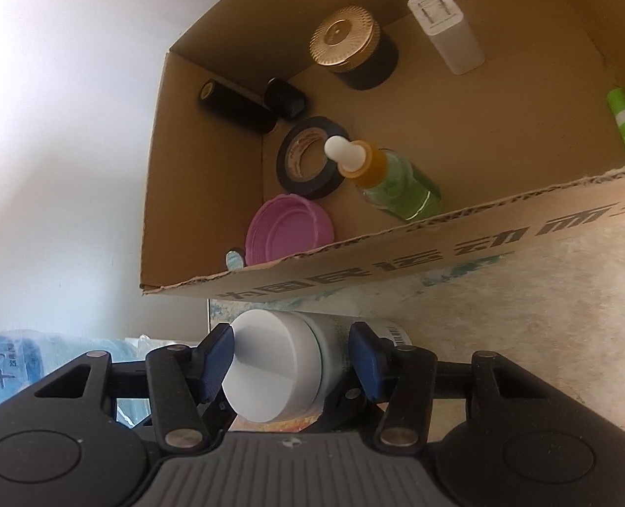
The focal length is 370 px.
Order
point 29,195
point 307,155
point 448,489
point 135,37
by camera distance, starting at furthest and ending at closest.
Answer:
point 135,37 → point 29,195 → point 307,155 → point 448,489

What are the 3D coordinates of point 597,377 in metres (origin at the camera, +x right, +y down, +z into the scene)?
(0.147, 0.064, 0.139)

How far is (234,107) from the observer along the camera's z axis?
0.922 ft

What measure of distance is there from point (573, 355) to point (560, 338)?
0.039ft

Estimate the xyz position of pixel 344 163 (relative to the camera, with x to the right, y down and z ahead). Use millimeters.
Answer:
(14, -39, 156)

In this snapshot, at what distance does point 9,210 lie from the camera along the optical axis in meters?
0.548

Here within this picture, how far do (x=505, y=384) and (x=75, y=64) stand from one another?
972mm

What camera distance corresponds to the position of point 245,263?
28.6cm

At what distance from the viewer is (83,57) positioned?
0.677m

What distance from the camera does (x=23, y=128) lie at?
570 mm

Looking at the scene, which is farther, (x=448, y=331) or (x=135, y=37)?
(x=135, y=37)

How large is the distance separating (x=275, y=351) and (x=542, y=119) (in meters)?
0.189

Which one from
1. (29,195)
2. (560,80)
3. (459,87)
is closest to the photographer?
(560,80)

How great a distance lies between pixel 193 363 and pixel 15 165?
76.7cm

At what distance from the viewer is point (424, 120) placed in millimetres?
224

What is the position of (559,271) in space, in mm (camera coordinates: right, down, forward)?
(130, 10, 162)

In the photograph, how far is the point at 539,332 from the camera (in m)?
0.165

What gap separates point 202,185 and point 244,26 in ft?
0.433

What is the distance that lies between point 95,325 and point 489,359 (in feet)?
2.620

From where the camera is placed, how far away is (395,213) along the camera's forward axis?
19.3cm

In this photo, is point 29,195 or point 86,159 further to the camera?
point 86,159

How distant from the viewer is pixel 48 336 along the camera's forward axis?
0.472 m
